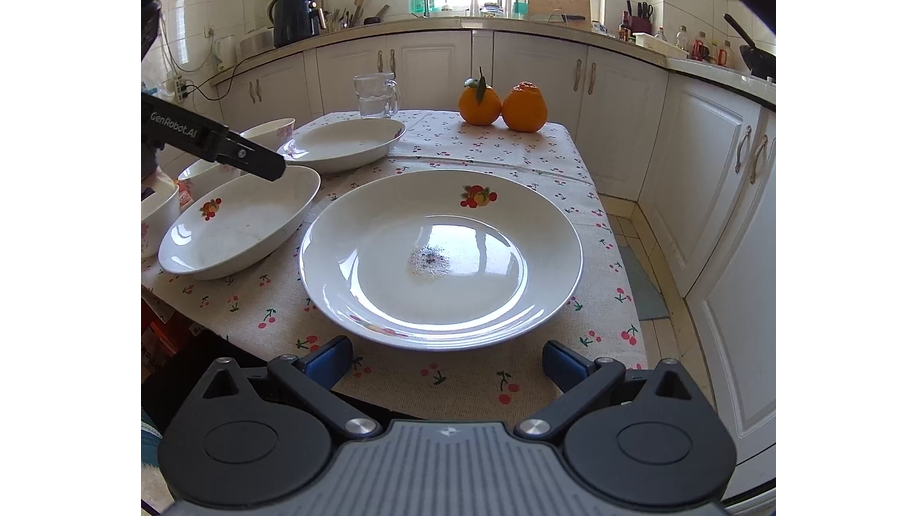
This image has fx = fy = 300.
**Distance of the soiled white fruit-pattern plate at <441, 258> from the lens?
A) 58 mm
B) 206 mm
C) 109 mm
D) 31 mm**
B

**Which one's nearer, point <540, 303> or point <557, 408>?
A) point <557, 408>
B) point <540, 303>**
A

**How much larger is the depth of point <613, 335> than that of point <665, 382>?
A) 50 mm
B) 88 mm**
B

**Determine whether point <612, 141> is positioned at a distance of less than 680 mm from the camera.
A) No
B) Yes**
A

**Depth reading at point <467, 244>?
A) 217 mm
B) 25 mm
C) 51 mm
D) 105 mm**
A

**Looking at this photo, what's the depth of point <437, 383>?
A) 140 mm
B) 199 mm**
A

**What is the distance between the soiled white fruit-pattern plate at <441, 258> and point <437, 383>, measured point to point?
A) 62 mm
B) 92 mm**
B

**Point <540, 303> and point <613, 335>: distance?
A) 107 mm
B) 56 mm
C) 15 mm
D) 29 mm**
B

